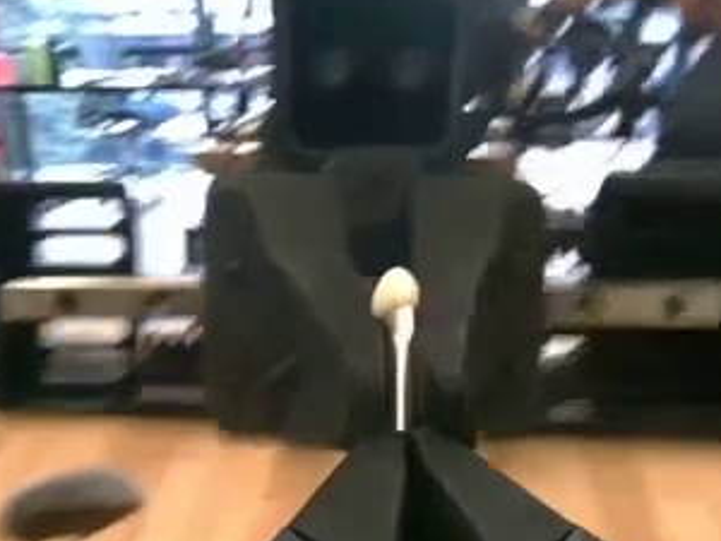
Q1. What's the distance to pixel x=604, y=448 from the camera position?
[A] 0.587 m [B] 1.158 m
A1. A

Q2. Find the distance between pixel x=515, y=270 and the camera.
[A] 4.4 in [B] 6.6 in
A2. B

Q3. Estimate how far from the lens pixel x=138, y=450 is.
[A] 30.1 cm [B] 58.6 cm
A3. B

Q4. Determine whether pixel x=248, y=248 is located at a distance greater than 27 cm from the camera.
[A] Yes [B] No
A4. B

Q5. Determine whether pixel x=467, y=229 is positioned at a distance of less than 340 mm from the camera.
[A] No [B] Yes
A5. B

